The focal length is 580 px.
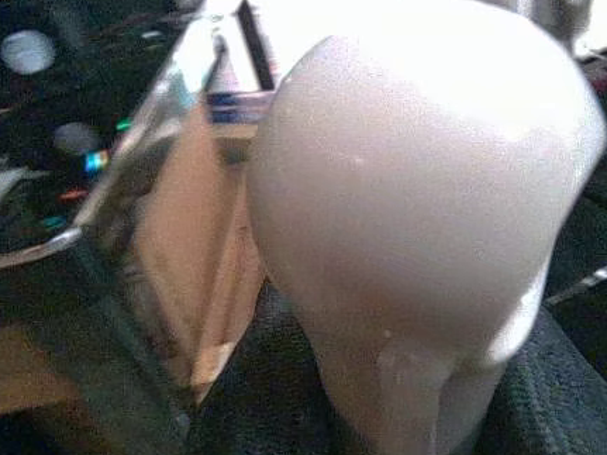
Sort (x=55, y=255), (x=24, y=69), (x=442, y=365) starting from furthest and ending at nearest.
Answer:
(x=24, y=69), (x=55, y=255), (x=442, y=365)

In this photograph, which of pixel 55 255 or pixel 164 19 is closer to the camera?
pixel 55 255

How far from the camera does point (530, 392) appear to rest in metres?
0.060

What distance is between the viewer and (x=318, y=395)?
0.064 m

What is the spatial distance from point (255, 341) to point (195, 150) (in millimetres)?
831

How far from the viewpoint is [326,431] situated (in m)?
0.063

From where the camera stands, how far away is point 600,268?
0.753 m

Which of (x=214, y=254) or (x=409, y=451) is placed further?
(x=214, y=254)

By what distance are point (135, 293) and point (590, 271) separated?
583mm

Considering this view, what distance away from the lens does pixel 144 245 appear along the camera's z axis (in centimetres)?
61.8

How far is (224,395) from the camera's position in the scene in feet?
0.211

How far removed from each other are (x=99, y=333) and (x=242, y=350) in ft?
1.510

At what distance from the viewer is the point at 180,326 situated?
0.671 m

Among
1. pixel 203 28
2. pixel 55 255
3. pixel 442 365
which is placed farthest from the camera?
pixel 203 28

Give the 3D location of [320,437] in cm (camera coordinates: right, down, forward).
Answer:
(0.2, 2.3, 6.2)

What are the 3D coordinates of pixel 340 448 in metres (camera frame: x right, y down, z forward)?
(0.004, 0.027, 0.069)

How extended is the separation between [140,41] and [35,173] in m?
0.405

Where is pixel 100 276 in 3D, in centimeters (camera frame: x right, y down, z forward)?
(-16.5, 4.1, 48.0)

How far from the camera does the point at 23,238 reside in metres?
0.456

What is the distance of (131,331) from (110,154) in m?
0.172

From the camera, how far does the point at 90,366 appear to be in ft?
1.687

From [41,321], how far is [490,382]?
48.6 cm

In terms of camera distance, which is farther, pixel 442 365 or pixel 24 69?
pixel 24 69
